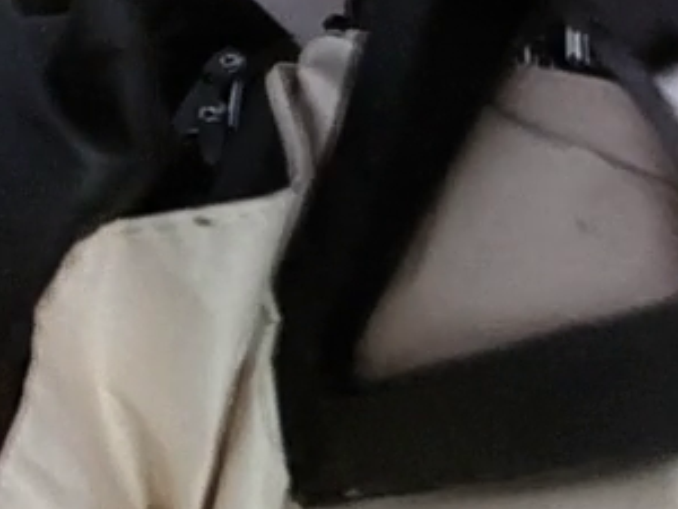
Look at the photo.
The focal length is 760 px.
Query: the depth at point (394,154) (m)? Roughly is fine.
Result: The depth is 0.07 m.
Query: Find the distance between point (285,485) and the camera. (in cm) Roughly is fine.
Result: Depth: 8 cm.
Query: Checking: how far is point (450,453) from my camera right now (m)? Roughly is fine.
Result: That's 0.07 m.
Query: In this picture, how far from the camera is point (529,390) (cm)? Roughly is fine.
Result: Roughly 6 cm.
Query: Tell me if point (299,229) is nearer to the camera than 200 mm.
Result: yes
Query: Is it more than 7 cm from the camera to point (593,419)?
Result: no
